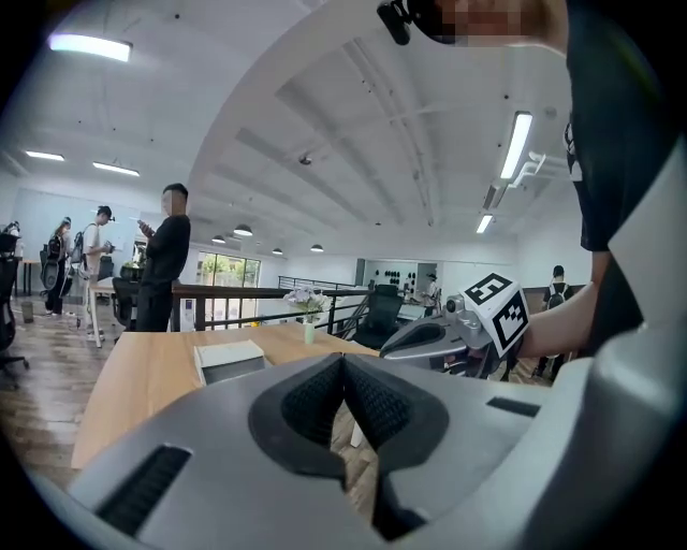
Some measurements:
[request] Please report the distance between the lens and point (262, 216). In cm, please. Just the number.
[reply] 527.1
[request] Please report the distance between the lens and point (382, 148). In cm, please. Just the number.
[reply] 247.4
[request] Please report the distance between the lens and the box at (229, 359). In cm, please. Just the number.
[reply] 47.3
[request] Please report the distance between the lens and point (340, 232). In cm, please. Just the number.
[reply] 654.9
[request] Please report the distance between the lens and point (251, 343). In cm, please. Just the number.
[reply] 62.6
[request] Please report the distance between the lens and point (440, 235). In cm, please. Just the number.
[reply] 495.9
